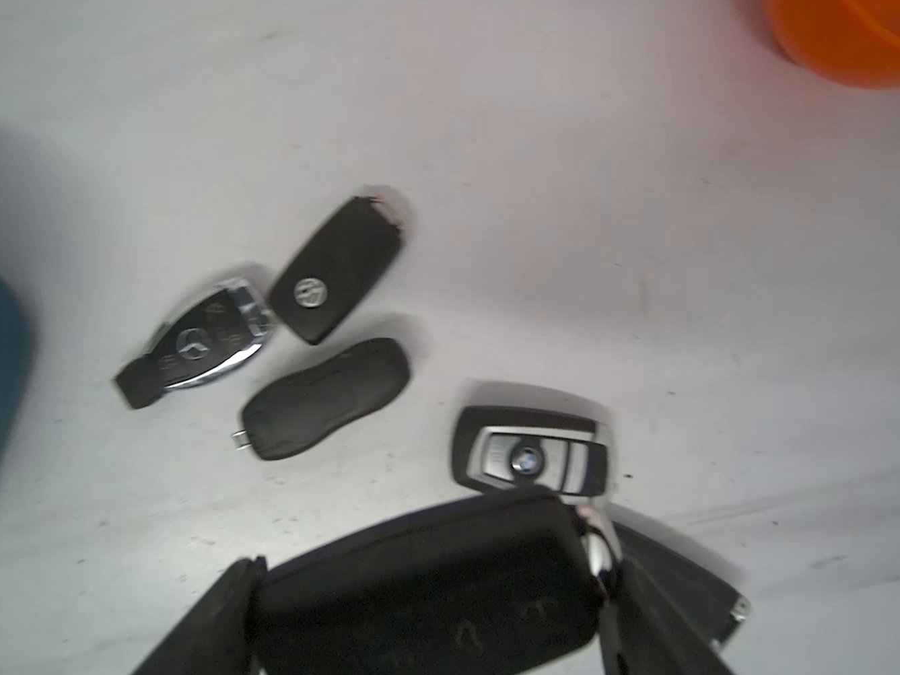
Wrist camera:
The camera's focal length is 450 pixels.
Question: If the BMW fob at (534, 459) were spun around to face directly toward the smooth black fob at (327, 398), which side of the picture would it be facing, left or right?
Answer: Left.

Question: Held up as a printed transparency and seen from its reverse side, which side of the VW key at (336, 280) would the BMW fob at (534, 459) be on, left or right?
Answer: Left.

